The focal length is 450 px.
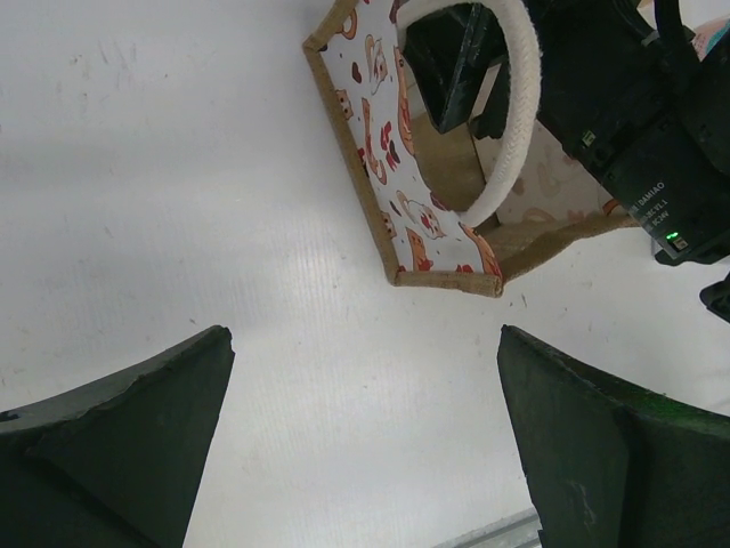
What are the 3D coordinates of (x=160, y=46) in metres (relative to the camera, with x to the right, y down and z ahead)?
(-0.154, -0.174, 0.332)

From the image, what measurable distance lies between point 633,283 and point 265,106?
444mm

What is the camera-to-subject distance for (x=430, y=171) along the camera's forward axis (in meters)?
0.413

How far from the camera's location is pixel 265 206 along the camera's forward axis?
0.367m

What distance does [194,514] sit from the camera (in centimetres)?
36.5

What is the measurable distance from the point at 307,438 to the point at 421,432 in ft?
0.368

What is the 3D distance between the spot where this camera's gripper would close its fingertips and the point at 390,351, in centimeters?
27.1

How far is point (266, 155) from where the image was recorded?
364mm

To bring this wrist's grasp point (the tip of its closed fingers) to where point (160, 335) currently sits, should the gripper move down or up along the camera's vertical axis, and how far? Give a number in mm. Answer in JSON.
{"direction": "down", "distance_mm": 26}

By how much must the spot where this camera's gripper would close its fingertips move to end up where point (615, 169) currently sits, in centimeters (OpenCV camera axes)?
(10.6, -6.4, 3.9)

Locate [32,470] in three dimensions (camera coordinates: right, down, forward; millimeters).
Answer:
(-46, 27, 61)

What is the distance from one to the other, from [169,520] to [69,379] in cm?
28.6

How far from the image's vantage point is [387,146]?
0.285m

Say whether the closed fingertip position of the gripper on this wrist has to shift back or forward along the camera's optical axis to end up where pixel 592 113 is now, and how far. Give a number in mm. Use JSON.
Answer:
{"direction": "forward", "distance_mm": 40}

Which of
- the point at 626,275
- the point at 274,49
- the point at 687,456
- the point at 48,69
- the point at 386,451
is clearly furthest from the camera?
the point at 626,275

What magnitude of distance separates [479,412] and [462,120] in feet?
1.009

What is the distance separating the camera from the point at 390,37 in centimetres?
23.3

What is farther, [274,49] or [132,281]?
[274,49]

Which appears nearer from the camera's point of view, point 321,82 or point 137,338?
point 137,338

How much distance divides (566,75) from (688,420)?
0.552 ft

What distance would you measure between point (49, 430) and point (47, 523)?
15 millimetres

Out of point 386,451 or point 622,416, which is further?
point 386,451

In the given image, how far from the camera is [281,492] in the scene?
0.389 meters

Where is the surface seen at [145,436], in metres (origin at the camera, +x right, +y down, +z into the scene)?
(-0.045, 0.033, 0.091)

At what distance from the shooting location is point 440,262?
1.051 feet

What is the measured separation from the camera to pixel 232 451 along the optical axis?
0.372 metres

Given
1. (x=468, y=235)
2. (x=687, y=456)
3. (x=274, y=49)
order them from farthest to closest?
(x=274, y=49)
(x=468, y=235)
(x=687, y=456)
